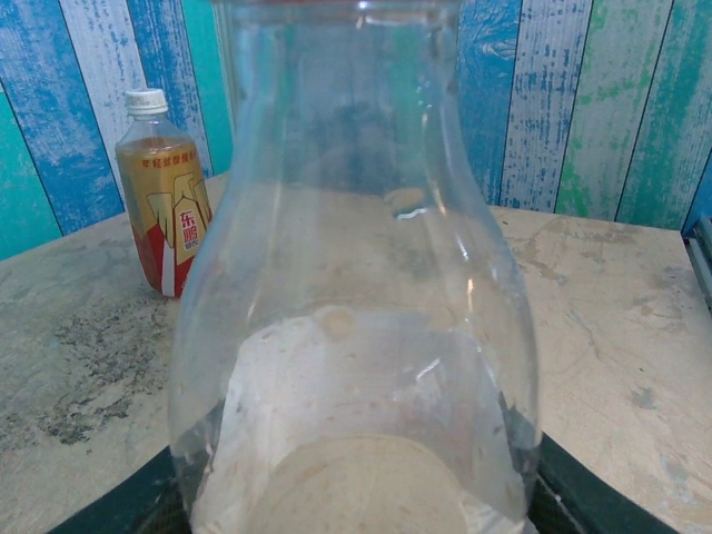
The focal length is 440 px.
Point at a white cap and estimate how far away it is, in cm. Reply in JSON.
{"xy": [141, 100], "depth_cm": 35.0}
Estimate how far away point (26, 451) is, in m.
0.265
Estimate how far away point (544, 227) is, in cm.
54.6
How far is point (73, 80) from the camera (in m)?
0.551
